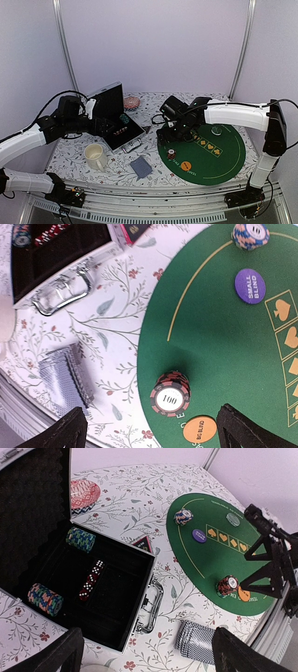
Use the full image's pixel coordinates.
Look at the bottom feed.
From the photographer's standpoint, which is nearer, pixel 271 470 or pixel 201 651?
pixel 201 651

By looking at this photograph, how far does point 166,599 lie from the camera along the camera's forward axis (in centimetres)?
32.2

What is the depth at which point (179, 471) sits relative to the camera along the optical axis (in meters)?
0.636

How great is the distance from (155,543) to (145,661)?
10.42 inches

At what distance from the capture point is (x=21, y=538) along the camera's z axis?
0.602ft

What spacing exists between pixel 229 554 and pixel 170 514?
0.220m

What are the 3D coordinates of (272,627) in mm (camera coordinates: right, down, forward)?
(380, 214, 349)

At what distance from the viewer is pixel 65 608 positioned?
0.251 m

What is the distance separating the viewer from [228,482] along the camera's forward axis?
0.721 meters

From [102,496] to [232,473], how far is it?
686 millimetres

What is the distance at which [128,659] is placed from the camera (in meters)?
0.244

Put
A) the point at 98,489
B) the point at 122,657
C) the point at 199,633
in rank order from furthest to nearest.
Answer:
1. the point at 98,489
2. the point at 199,633
3. the point at 122,657

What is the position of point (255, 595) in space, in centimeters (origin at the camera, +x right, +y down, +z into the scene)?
(32.0, 11.1, 38.9)

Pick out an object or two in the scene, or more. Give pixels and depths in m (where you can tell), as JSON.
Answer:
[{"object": "triangle marker", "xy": [142, 543]}, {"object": "card deck", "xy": [197, 641], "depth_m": 0.263}, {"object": "open case", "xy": [116, 634], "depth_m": 0.241}]

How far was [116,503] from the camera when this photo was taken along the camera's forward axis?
0.424 metres

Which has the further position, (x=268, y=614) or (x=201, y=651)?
(x=268, y=614)

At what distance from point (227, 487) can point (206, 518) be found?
426 mm

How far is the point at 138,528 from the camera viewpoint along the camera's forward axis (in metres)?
0.398
